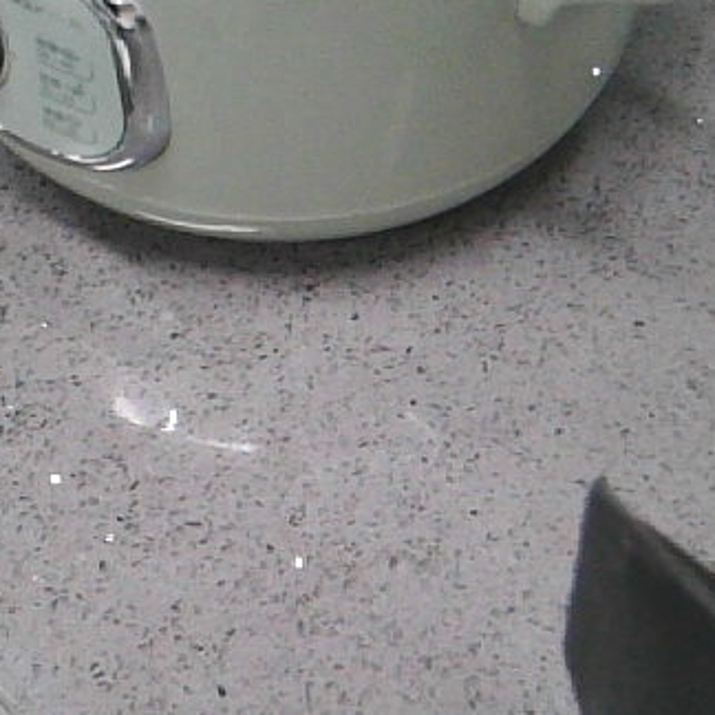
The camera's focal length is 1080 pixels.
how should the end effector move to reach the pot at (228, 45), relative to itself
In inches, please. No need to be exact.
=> Go 0 inches left, 1 inch up and 7 inches forward.
